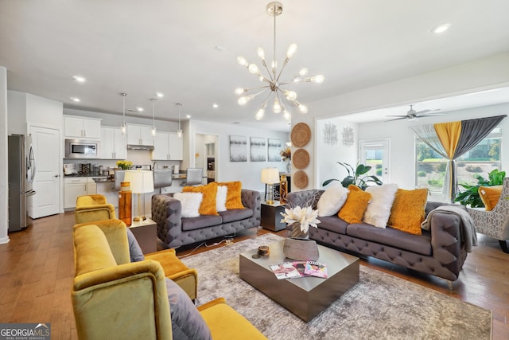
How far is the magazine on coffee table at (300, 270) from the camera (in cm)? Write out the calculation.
Opposite edges: (292, 262), (310, 275)
True size: about 20.1 cm
Size in pixels = sqrt((310 - 292)^2 + (275 - 262)^2) = 22 px
Focal length: about 230 px
Depth = focal length * true size / size in pixels = 230 * 20.1 / 22 = 210.1 cm
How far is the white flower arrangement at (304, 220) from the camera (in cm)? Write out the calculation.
Opposite edges: (280, 221), (320, 221)
True size: about 38.5 cm
Size in pixels = 320 - 280 = 40 px
Depth = focal length * true size / size in pixels = 230 * 38.5 / 40 = 221.4 cm
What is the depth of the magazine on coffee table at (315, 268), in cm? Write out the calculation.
Opposite edges: (304, 267), (327, 271)
True size: about 20.7 cm
Size in pixels = sqrt((327 - 304)^2 + (271 - 267)^2) = 23 px
Depth = focal length * true size / size in pixels = 230 * 20.7 / 23 = 207.0 cm
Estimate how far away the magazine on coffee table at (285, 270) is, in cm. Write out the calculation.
Opposite edges: (270, 266), (300, 276)
True size: about 29.0 cm
Size in pixels = sqrt((300 - 270)^2 + (276 - 266)^2) = 32 px
Depth = focal length * true size / size in pixels = 230 * 29.0 / 32 = 208.4 cm
